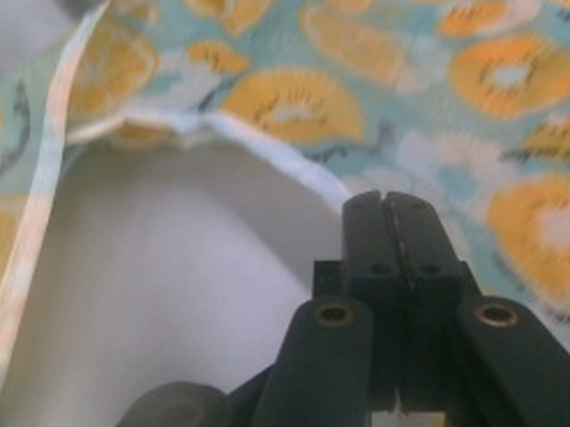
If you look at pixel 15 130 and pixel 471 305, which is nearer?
pixel 471 305

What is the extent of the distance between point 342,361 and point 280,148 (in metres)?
0.113

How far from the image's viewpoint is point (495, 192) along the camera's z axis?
15.7 cm

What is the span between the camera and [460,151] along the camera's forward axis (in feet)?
0.552

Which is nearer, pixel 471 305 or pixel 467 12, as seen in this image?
pixel 471 305

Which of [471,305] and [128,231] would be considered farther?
[128,231]

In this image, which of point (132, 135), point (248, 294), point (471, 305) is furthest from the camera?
point (132, 135)

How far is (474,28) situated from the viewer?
0.200 meters

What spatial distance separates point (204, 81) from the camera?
18.6cm

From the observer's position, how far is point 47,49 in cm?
18.0

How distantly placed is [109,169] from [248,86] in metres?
0.066

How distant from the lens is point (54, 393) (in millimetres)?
161

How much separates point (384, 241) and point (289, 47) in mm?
141

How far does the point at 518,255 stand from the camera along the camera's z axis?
13.8 centimetres

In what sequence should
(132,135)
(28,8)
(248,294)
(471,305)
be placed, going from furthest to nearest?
(28,8) → (132,135) → (248,294) → (471,305)

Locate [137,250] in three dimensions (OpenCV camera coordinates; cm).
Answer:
(-5.1, 1.3, 18.3)

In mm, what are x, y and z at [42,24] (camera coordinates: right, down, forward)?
(-131, -103, 285)

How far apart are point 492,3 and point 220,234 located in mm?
151

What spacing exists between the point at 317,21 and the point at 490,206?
4.49 inches

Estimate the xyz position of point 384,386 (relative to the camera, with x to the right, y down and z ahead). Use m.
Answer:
(0.016, 0.027, 0.077)

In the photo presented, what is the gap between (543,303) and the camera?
123 mm

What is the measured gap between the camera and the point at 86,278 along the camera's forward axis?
7.17 inches

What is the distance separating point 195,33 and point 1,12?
0.556 ft
